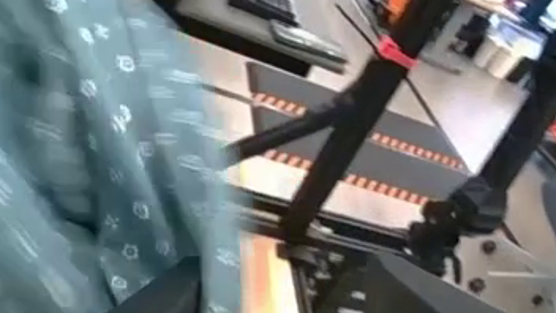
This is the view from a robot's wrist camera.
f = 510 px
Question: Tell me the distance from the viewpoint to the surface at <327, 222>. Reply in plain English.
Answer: The surface at <327, 222> has a depth from the camera of 80.8cm.

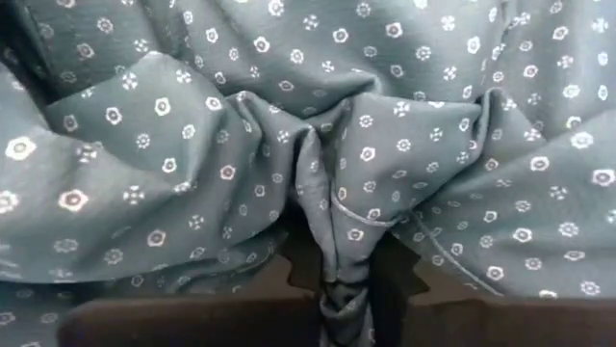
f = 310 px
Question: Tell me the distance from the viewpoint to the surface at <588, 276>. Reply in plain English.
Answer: The surface at <588, 276> has a depth from the camera of 9.0cm.

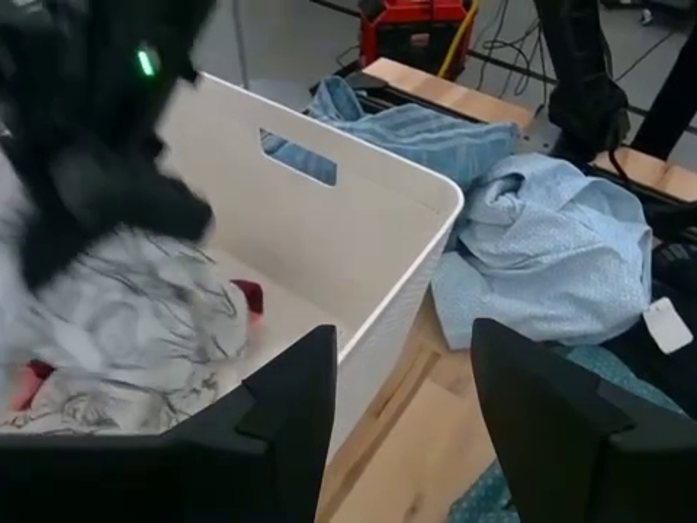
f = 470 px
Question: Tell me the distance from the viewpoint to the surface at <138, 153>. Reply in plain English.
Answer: The surface at <138, 153> has a depth from the camera of 23.4cm.

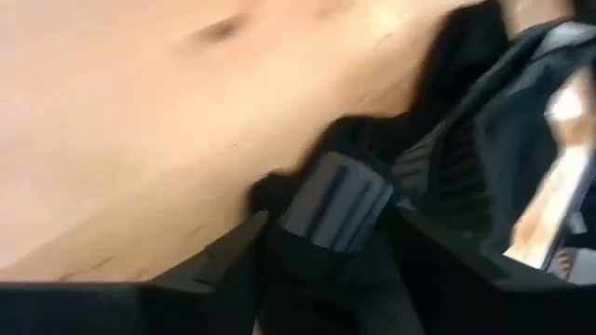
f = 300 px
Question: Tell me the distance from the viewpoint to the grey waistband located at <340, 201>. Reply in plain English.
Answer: The grey waistband located at <340, 201> has a depth from the camera of 9.6cm.

